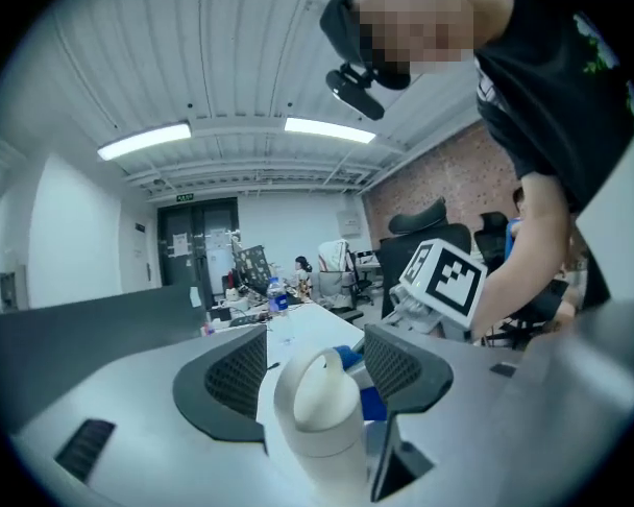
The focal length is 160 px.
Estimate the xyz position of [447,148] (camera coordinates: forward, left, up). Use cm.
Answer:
(168.4, -197.6, 156.1)

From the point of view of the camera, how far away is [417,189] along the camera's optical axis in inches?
93.18

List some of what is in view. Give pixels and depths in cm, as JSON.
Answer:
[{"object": "small green sign", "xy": [181, 199], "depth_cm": 205.6}, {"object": "dark double door", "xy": [199, 260], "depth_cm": 272.6}]

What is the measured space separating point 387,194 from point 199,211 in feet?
13.004

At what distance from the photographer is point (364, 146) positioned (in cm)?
233.1

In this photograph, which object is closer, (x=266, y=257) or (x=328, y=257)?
(x=328, y=257)

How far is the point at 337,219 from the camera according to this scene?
3675 mm

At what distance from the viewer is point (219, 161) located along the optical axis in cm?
186.4

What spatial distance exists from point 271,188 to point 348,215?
1.905m

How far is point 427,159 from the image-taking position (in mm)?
2058

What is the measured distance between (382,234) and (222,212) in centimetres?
350.0

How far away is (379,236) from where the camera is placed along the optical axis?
3.483 meters

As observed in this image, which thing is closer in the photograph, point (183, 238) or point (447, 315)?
point (447, 315)

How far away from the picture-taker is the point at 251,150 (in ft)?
6.680

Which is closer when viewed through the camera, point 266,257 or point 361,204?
point 266,257

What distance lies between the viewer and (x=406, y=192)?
2.611 meters

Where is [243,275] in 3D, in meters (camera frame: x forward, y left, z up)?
(1.049, 0.520, -0.161)

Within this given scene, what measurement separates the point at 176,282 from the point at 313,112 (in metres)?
3.751
